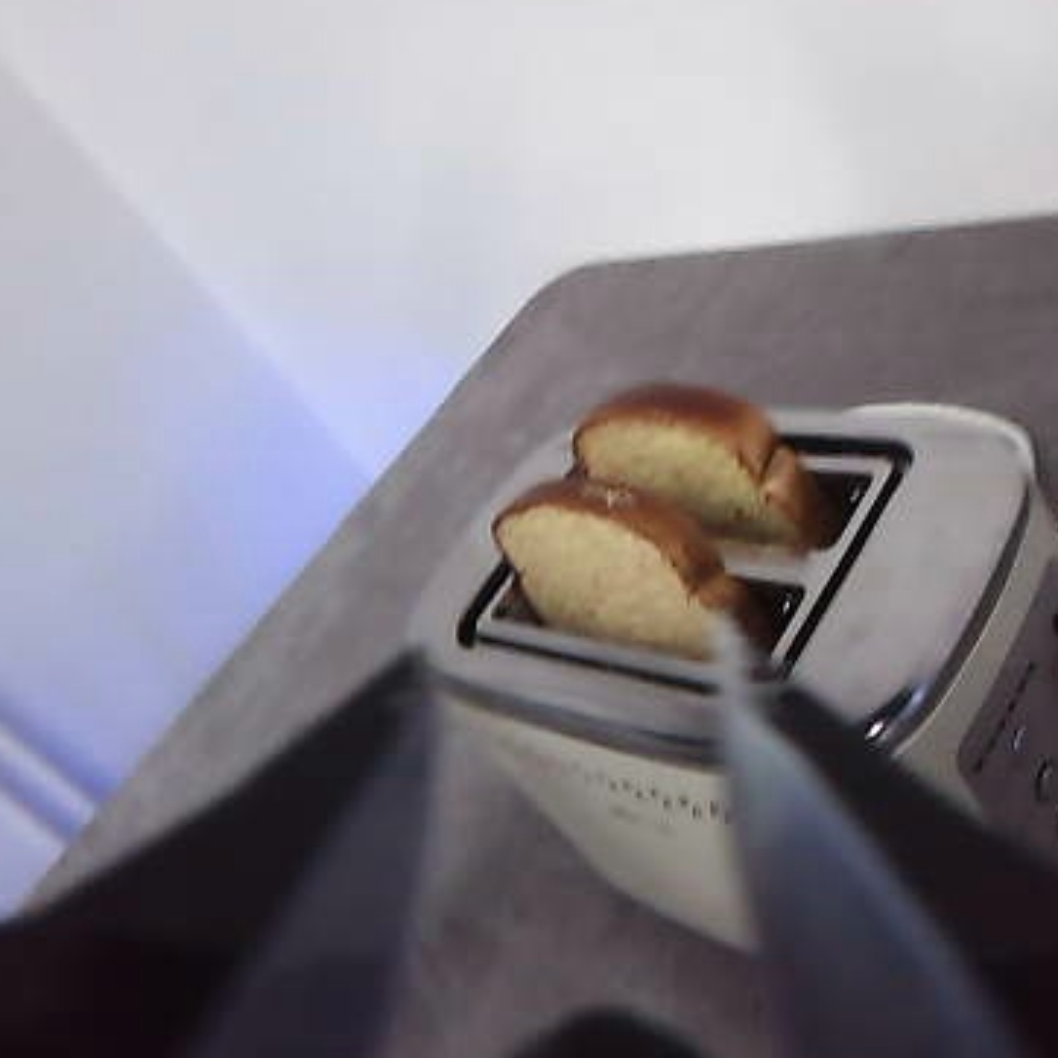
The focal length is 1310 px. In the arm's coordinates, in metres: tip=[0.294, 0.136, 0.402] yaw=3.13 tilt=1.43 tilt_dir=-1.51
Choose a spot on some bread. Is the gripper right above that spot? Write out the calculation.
Bread: at (699, 448)
Going straight down, the gripper lands: below the image
Offset right in the image ≈ -0.036 m
Offset up in the image ≈ 0.315 m
Image right, in the arm's axes = (cos(yaw), sin(yaw)) = (cos(3.13), sin(3.13)) = (-1.000, 0.012)
Image up, in the arm's axes = (-sin(yaw), cos(yaw)) = (-0.012, -1.000)
Move = offset right × image right + offset up × image up = -0.036 × (-1.000, 0.012) + 0.315 × (-0.012, -1.000) = (0.032, -0.315) m
Target = tip + move = (0.294, 0.136) + (0.032, -0.315) = (0.326, -0.179) m
Distance to move = √(0.032² + (-0.315)²) = 0.317 m
Lined up (within 0.02 m)? 0.317 ≥ 0.02, so no
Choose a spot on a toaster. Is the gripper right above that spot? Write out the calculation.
Toaster: at (942, 623)
Going straight down, the gripper lands: below the image
Offset right in the image ≈ 0.023 m
Offset up in the image ≈ 0.215 m
Image right, in the arm's axes = (cos(yaw), sin(yaw)) = (cos(3.13), sin(3.13)) = (-1.000, 0.012)
Image up, in the arm's axes = (-sin(yaw), cos(yaw)) = (-0.012, -1.000)
Move = offset right × image right + offset up × image up = 0.023 × (-1.000, 0.012) + 0.215 × (-0.012, -1.000) = (-0.026, -0.215) m
Target = tip + move = (0.294, 0.136) + (-0.026, -0.215) = (0.268, -0.079) m
Distance to move = √((-0.026)² + (-0.215)²) = 0.217 m
Lined up (within 0.02 m)? 0.217 ≥ 0.02, so no
